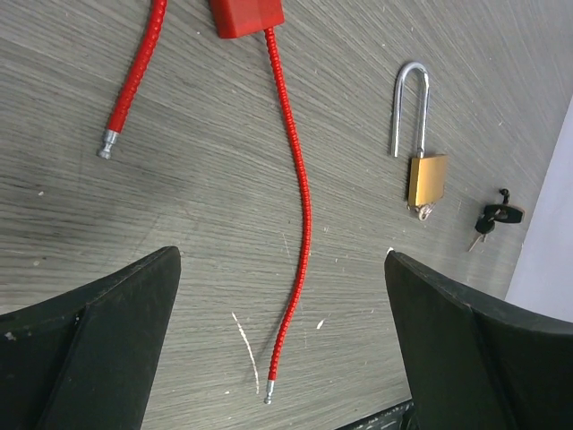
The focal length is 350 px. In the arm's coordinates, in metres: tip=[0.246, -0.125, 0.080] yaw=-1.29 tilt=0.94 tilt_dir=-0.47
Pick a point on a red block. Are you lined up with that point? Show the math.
Red block: at (239, 18)
Going straight down, the gripper lands at: (200, 224)
Error right in the picture ≈ 0.013 m
Error up in the picture ≈ 0.103 m
Picture right, in the arm's axes = (cos(yaw), sin(yaw)) = (cos(-1.29), sin(-1.29)) = (0.277, -0.961)
Picture up, in the arm's axes = (-sin(yaw), cos(yaw)) = (0.961, 0.277)
Move = error right * picture right + error up * picture up = 0.013 * (0.277, -0.961) + 0.103 * (0.961, 0.277) = (0.103, 0.016) m
New position = tip + move = (0.246, -0.125) + (0.103, 0.016) = (0.349, -0.109) m
Distance to move = sqrt(0.103^2 + 0.016^2) = 0.104 m
Lined up (within 0.02 m)? 0.104 >= 0.02, so no
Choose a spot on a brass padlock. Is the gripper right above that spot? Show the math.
Brass padlock: at (426, 169)
Going straight down, the gripper lands at: (200, 224)
Error right in the picture ≈ 0.224 m
Error up in the picture ≈ 0.016 m
Picture right, in the arm's axes = (cos(yaw), sin(yaw)) = (cos(-1.29), sin(-1.29)) = (0.277, -0.961)
Picture up, in the arm's axes = (-sin(yaw), cos(yaw)) = (0.961, 0.277)
Move = error right * picture right + error up * picture up = 0.224 * (0.277, -0.961) + 0.016 * (0.961, 0.277) = (0.077, -0.211) m
New position = tip + move = (0.246, -0.125) + (0.077, -0.211) = (0.323, -0.336) m
Distance to move = sqrt(0.077^2 + (-0.211)^2) = 0.225 m
Lined up (within 0.02 m)? 0.225 >= 0.02, so no
